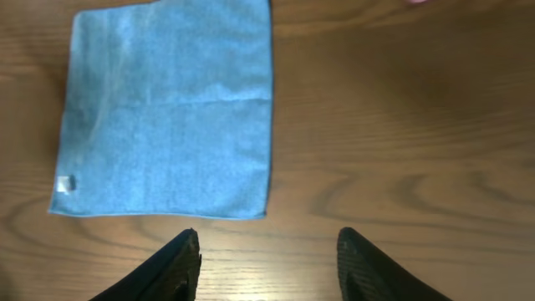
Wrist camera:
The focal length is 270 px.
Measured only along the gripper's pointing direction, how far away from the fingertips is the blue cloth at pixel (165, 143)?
10 inches
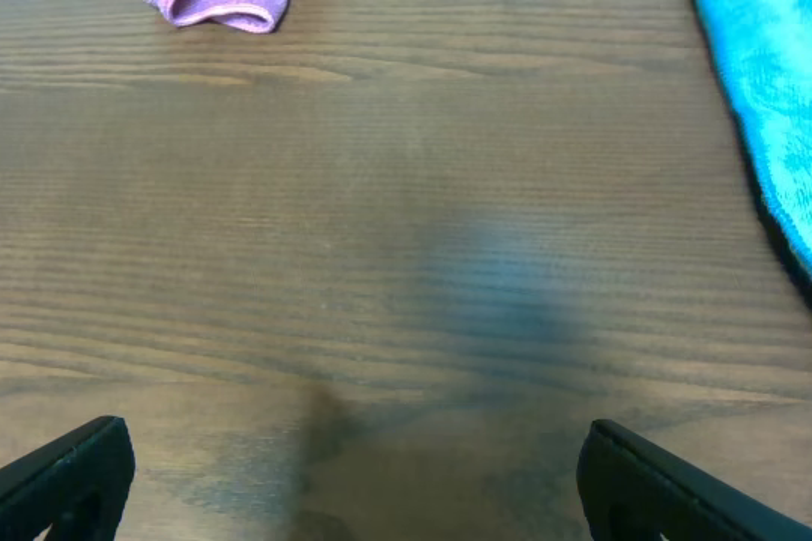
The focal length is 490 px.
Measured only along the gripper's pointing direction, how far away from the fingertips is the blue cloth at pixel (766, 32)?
9 inches
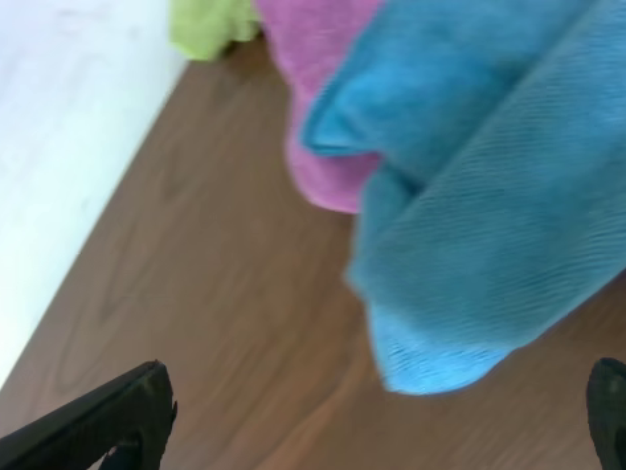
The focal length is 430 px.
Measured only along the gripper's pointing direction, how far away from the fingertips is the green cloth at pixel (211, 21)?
12 inches
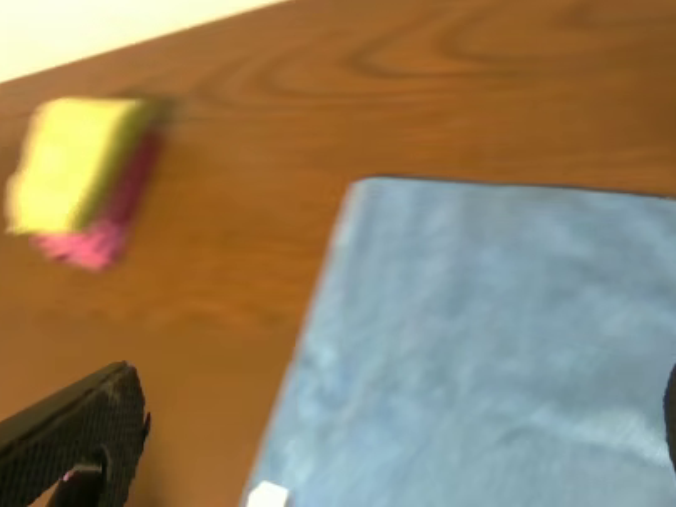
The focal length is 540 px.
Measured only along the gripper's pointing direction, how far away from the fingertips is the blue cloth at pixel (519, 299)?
9 inches
